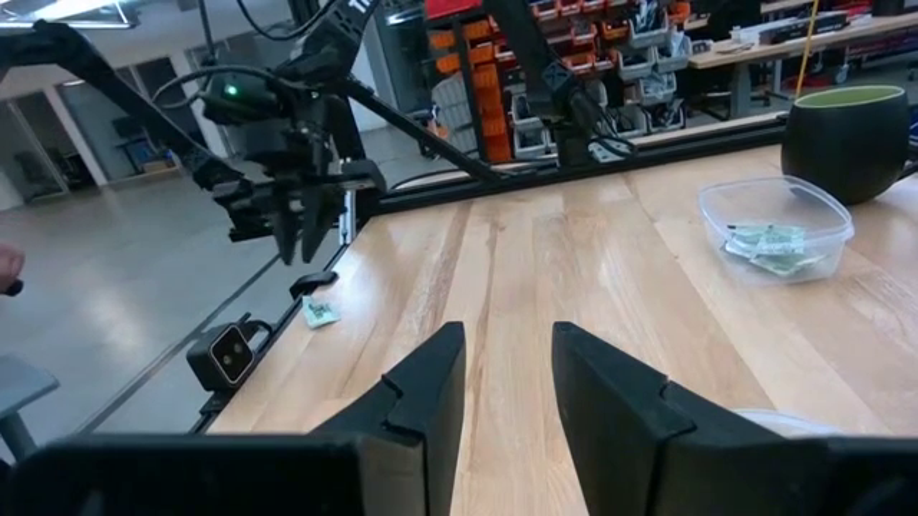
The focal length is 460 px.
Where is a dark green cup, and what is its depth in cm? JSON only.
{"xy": [846, 135], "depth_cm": 43.3}
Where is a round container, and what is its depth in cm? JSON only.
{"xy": [769, 201], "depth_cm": 51.1}
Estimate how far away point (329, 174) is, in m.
0.472
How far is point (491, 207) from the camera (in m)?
0.709
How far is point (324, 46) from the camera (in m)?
0.504
